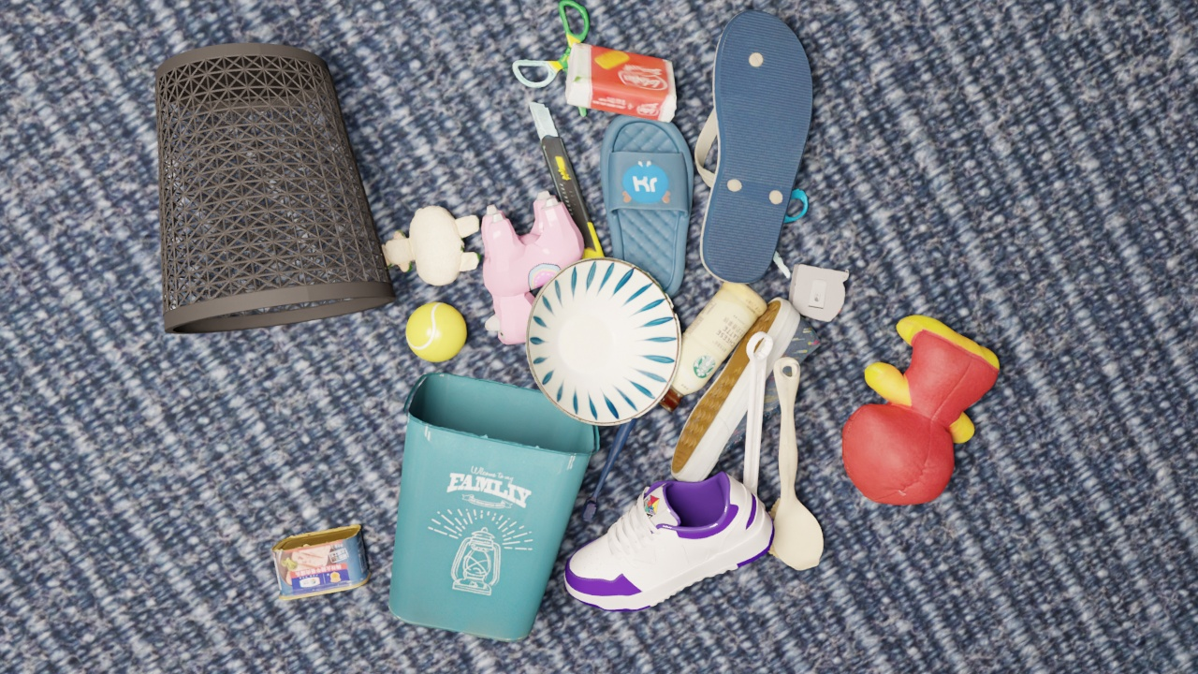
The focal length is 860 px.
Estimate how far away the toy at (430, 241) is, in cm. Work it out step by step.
Edges: (383, 252), (477, 253)
True span parallel to the image plane ≈ 10.3 cm
Span in the image = √((477 − 383)² + (253 − 252)²) = 94 px
Depth = focal length × true span / span in the image = 860 × 10.3 / 94 = 94.2 cm
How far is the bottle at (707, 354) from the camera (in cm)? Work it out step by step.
Edges: (751, 288), (660, 403)
True span parallel to the image plane ≈ 16.5 cm
Span in the image = √((751 − 660)² + (403 − 288)²) = 147 px
Depth = focal length × true span / span in the image = 860 × 16.5 / 147 = 96.5 cm
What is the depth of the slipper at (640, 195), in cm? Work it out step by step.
Edges: (675, 125), (664, 291)
True span parallel to the image plane ≈ 18.3 cm
Span in the image = √((675 − 664)² + (291 − 125)²) = 166 px
Depth = focal length × true span / span in the image = 860 × 18.3 / 166 = 94.8 cm
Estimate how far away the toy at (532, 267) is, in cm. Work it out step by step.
Edges: (545, 191), (504, 343)
True span parallel to the image plane ≈ 17.1 cm
Span in the image = √((545 − 504)² + (343 − 191)²) = 157 px
Depth = focal length × true span / span in the image = 860 × 17.1 / 157 = 93.7 cm
